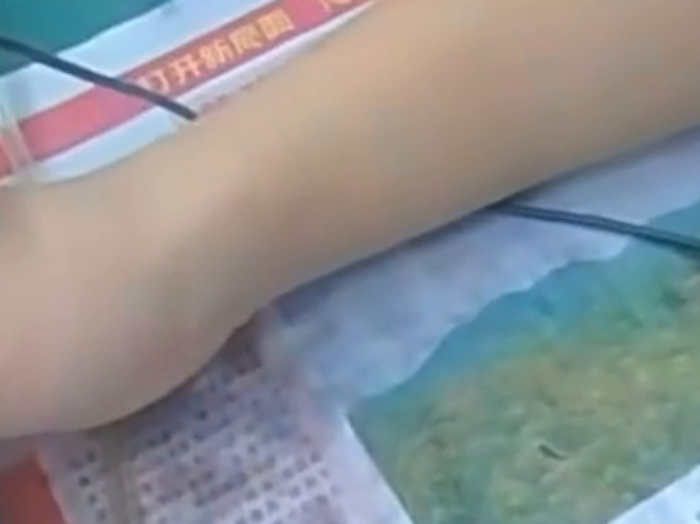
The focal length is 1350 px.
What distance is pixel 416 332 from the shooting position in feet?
1.13

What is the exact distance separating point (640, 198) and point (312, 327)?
0.308 ft

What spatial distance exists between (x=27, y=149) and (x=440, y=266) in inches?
4.69

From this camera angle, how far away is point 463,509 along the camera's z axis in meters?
0.32

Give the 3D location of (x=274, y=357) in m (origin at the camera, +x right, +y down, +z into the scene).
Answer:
(-0.019, 0.024, 0.344)

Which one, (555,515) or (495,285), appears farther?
(495,285)

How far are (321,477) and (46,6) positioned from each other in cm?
18.6

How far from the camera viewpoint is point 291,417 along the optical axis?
0.33 meters

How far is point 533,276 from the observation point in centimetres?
34.9

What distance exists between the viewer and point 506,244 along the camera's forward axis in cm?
35.5

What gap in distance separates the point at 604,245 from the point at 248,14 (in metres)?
0.13

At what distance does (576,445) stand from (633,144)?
8.1 cm

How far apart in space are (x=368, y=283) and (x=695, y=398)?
3.42 inches

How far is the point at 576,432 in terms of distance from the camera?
326 mm

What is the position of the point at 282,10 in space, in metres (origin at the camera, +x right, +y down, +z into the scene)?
(-0.020, -0.075, 0.398)

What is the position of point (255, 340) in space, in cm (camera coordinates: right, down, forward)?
(-2.4, 2.0, 34.7)

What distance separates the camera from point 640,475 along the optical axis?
1.047ft

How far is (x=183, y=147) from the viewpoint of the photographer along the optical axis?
306mm

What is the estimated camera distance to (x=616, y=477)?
0.32 meters
